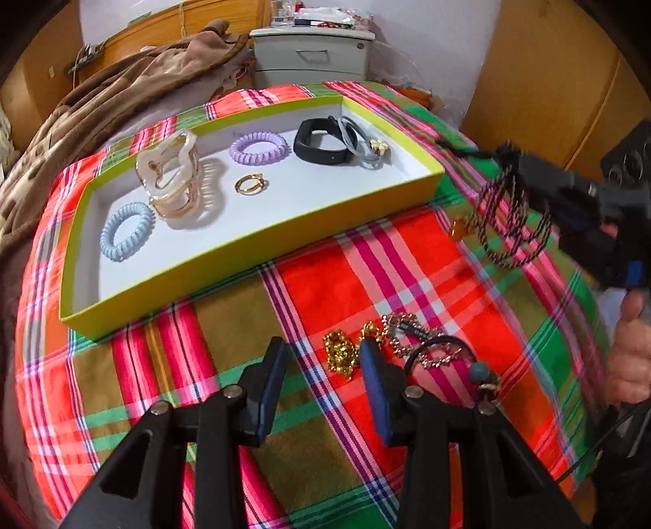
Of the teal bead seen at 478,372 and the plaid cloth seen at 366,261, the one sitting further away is the plaid cloth.
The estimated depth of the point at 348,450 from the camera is 10.0 centimeters.
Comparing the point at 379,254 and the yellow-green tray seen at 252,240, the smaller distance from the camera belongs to the yellow-green tray seen at 252,240.
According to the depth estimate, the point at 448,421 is 6.6 centimeters from the camera.
